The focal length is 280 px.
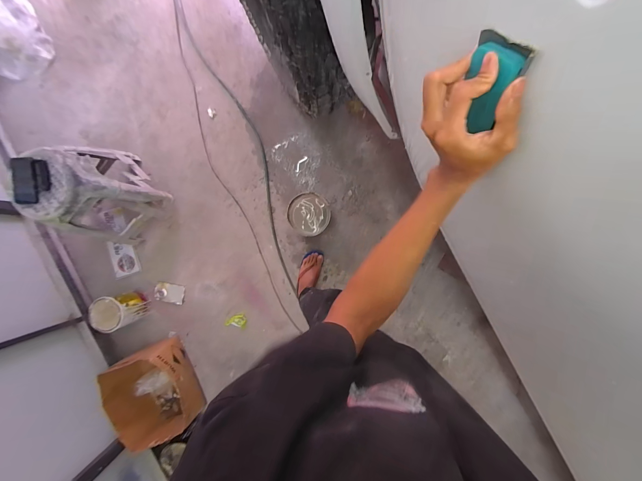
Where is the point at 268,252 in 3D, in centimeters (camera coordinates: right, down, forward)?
(-28.6, 6.3, 153.0)

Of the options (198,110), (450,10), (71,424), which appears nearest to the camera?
(450,10)

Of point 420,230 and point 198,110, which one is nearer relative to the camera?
point 420,230

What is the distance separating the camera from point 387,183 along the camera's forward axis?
1.46 meters

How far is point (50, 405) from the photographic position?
1140 millimetres

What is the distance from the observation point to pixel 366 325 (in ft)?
1.36

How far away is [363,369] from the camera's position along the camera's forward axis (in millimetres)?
366

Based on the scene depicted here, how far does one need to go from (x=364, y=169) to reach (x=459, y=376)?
4.014 ft

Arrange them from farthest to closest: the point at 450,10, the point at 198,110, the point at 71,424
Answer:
the point at 198,110 → the point at 71,424 → the point at 450,10

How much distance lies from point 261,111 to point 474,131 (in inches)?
56.96

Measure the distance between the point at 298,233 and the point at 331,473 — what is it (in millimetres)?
1300

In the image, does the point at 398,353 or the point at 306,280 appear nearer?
the point at 398,353

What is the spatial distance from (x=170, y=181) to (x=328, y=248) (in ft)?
3.11

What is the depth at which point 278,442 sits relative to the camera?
0.667 ft

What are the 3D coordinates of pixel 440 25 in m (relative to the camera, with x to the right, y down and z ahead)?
(0.168, -0.303, 0.394)

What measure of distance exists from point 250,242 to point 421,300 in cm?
98.3

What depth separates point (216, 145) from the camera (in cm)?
153.4

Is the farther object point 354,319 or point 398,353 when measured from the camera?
point 398,353

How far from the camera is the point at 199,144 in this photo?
154.9 centimetres

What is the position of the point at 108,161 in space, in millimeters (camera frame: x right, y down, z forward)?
(-1102, -409, 1449)

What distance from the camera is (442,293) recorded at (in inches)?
57.92

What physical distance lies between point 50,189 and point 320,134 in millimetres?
1171

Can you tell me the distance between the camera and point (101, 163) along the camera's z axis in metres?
1.40
